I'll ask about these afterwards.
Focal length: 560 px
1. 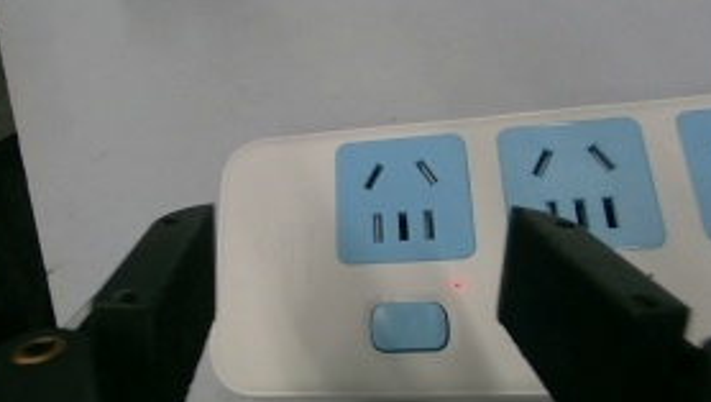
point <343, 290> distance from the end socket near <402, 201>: 28 millimeters
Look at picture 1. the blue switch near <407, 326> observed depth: 133 millimeters
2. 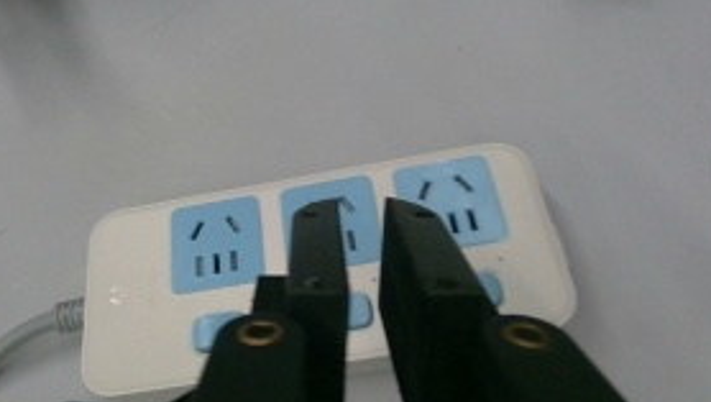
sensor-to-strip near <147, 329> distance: 186 millimeters
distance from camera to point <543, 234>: 192 millimeters
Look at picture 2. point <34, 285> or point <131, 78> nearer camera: point <34, 285>
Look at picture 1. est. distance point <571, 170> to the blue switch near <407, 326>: 56 millimeters
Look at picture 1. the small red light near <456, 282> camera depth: 136 millimeters
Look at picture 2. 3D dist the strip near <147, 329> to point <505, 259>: 123 millimeters
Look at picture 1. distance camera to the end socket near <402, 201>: 145 millimeters
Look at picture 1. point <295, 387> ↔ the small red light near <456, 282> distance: 46 millimeters
